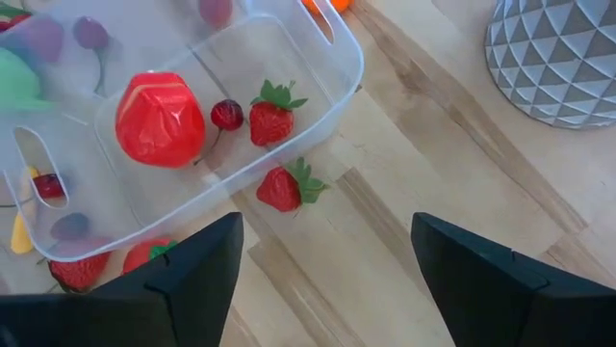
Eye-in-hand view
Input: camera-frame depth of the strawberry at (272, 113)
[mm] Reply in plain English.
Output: The camera is separated from the strawberry at (272, 113) by 214 mm.
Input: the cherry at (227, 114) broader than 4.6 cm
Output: No
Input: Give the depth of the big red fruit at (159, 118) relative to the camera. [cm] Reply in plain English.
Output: The big red fruit at (159, 118) has a depth from the camera of 19 cm.
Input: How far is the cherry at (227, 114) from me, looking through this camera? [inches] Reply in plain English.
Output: In this image, the depth of the cherry at (227, 114) is roughly 9 in.
